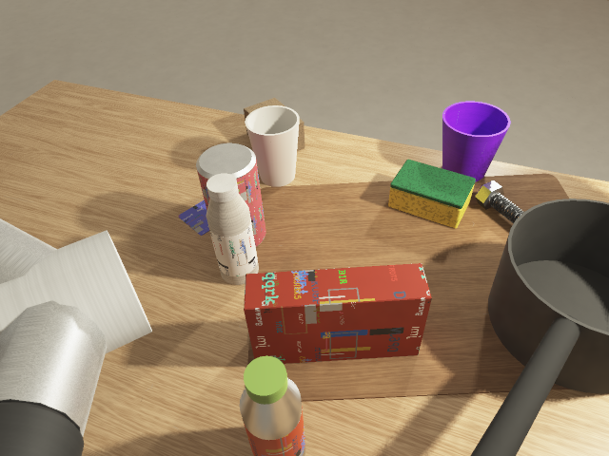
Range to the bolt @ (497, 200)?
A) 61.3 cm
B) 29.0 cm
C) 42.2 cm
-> A) 61.3 cm
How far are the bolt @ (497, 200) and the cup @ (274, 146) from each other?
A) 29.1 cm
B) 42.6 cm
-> A) 29.1 cm
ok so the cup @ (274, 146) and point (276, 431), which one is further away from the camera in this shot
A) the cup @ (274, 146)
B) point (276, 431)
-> A) the cup @ (274, 146)
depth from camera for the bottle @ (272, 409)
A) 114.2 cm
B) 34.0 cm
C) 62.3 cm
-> B) 34.0 cm
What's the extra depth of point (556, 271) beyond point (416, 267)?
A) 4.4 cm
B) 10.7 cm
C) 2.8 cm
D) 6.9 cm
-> B) 10.7 cm
